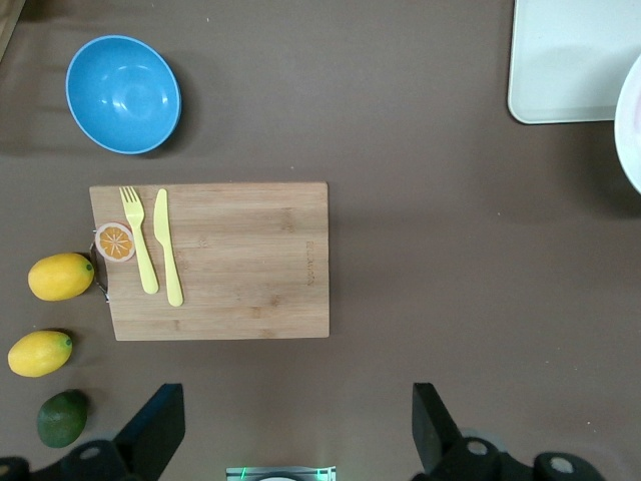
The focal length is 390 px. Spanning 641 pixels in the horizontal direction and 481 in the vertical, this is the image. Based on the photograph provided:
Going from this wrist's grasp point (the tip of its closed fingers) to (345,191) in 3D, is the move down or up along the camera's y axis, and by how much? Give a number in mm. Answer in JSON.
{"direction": "up", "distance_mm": 137}

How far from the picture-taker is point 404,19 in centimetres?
49.6

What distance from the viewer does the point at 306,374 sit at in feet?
2.063

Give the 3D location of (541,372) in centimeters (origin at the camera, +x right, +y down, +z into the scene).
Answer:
(36.0, 21.1, 63.7)

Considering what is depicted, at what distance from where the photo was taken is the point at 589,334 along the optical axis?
62.0 centimetres

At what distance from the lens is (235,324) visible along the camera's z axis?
1.940 ft

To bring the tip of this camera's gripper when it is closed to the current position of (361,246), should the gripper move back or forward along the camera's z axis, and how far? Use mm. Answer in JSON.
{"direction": "forward", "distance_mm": 410}

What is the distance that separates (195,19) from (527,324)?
2.133ft

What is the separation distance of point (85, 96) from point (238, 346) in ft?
1.321

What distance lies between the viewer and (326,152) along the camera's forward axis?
538mm

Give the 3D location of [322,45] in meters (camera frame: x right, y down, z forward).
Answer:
(-0.002, -0.259, 0.502)

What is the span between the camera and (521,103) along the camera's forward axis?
52.2 centimetres

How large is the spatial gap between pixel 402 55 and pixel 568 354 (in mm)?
534

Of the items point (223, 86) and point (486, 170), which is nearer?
point (223, 86)

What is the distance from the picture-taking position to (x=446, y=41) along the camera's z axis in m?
0.504

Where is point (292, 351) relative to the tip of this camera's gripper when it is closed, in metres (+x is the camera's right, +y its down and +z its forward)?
(-0.038, 0.107, 0.453)

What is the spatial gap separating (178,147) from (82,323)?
31.5 cm

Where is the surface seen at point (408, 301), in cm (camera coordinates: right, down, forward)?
(13.0, 8.7, 59.9)

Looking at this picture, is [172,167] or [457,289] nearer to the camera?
[172,167]

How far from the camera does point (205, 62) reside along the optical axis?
1.654 feet

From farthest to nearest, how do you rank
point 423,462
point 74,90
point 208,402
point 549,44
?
point 208,402 → point 549,44 → point 74,90 → point 423,462

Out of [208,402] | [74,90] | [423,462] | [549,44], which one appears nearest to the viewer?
[423,462]

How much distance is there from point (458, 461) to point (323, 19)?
1.724 feet

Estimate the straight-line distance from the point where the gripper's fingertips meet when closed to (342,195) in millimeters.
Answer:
413

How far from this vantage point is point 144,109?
506 mm

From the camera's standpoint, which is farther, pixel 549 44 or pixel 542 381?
pixel 542 381

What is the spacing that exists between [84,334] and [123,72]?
394 millimetres
